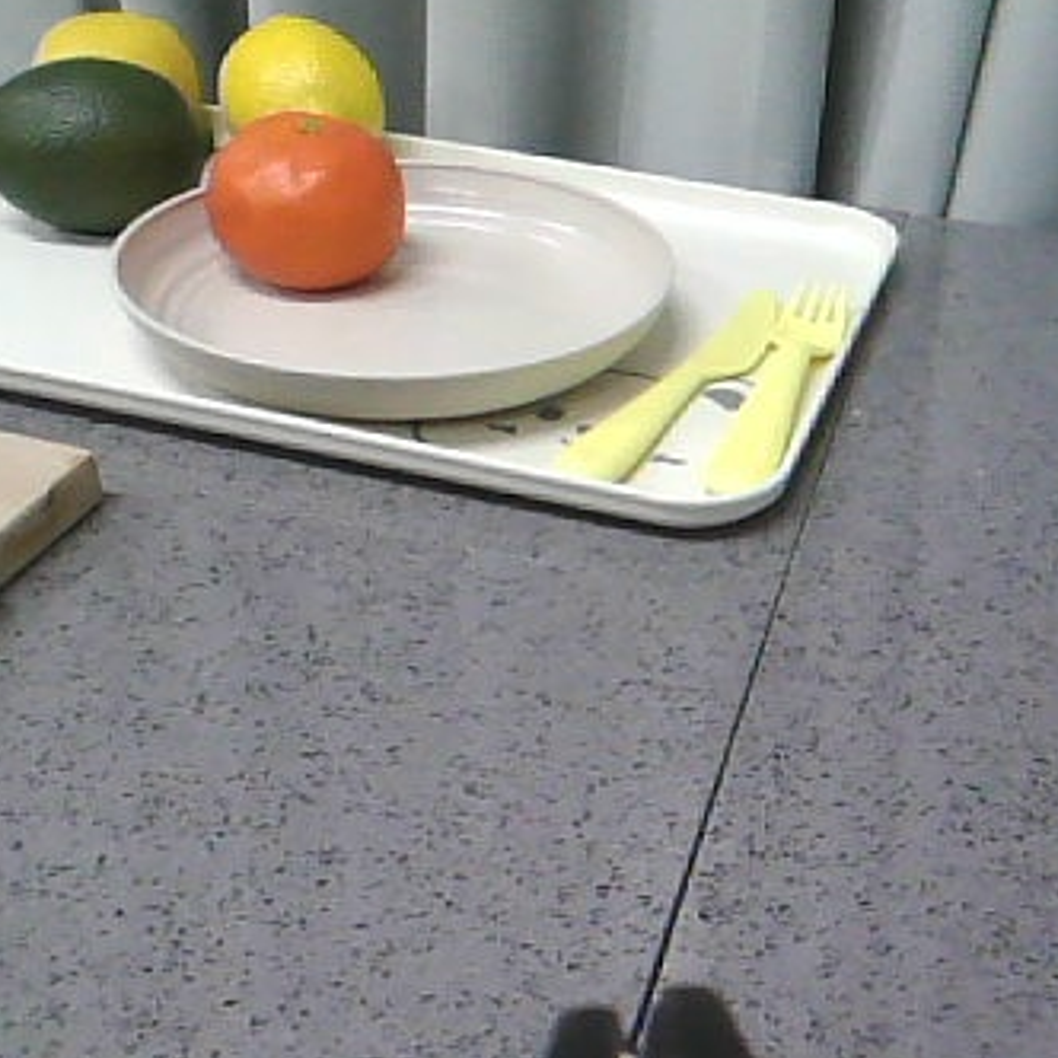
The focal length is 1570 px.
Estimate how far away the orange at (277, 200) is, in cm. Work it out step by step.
Actual span ≈ 7.0 cm
Edges: (205, 200), (403, 200)
Apparent span = 403 − 205 = 198 px
Depth = focal length × actual span / apparent span = 1570 × 7.0 / 198 = 55.5 cm
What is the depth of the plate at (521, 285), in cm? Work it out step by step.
Actual span ≈ 19.2 cm
Edges: (119, 291), (667, 291)
Apparent span = 667 − 119 = 548 px
Depth = focal length × actual span / apparent span = 1570 × 19.2 / 548 = 55.0 cm
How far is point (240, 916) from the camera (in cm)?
34.2
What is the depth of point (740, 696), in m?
0.41
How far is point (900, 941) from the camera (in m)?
0.34
